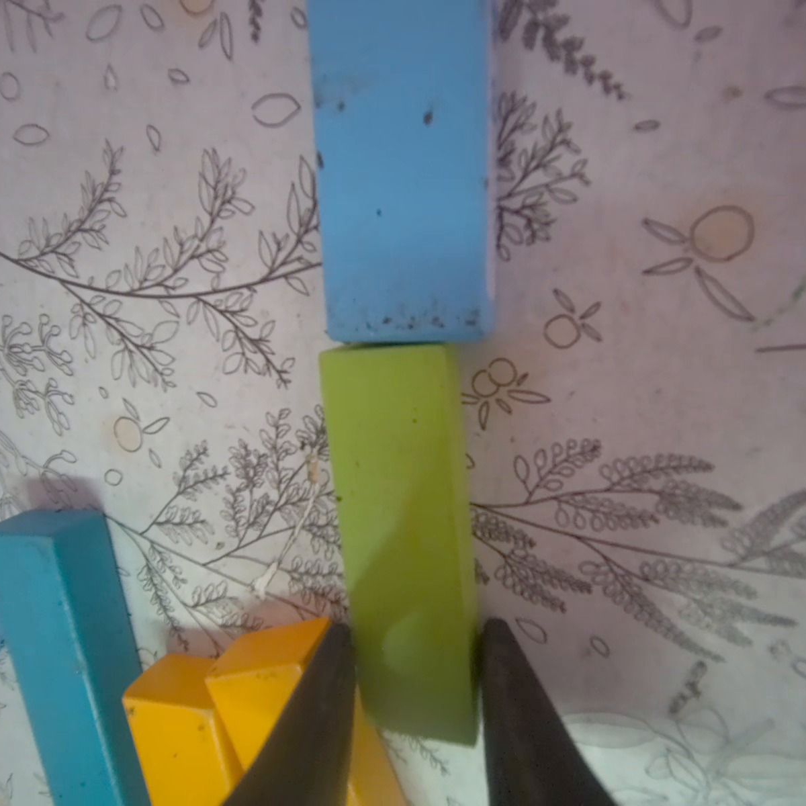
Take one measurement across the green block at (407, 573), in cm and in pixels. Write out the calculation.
True size: about 7.1 cm
Opposite edges: (387, 347), (422, 737)
Size in the image = sqrt((422 - 387)^2 + (737 - 347)^2) = 392 px
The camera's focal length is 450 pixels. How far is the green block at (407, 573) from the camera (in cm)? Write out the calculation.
Distance from the camera = focal length * true size / size in the image = 450 * 7.1 / 392 = 8.2 cm
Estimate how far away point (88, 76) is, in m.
0.101
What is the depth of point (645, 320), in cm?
7.8
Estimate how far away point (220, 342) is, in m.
0.104
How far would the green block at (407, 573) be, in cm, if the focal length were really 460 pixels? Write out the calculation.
Distance from the camera = focal length * true size / size in the image = 460 * 7.1 / 392 = 8.3 cm
